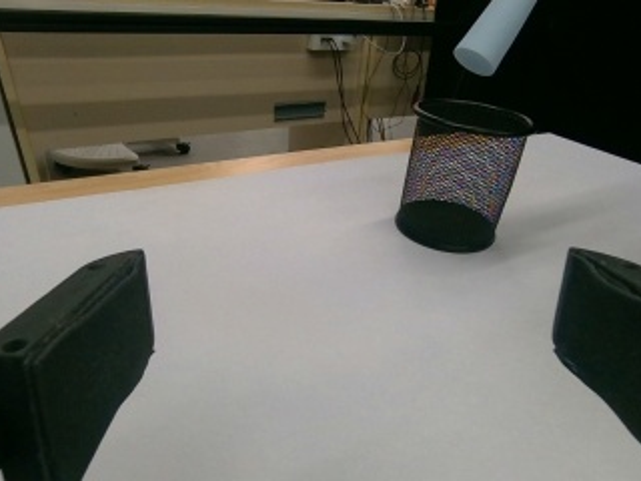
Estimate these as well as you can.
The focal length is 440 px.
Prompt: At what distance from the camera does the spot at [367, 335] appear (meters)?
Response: The depth is 0.254 m.

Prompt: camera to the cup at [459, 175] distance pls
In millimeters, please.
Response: Depth: 319 mm.

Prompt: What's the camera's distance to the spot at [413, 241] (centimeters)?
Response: Depth: 35.4 cm.

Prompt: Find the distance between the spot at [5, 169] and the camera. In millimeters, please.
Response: I'd estimate 1180 mm.

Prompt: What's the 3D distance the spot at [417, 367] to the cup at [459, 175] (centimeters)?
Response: I get 15.1 cm.

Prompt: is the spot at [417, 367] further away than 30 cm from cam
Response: No.

